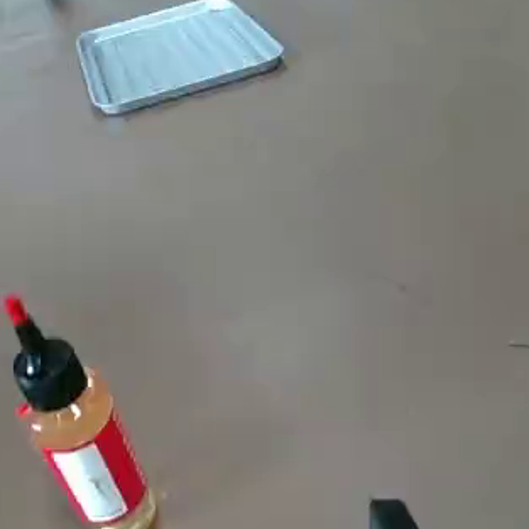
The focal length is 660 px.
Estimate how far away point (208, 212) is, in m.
0.473
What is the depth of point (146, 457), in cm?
31.4
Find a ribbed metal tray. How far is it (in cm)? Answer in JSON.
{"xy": [179, 51], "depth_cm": 73.2}
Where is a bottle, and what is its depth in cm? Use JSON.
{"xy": [68, 414], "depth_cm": 23.2}
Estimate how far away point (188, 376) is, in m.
0.351
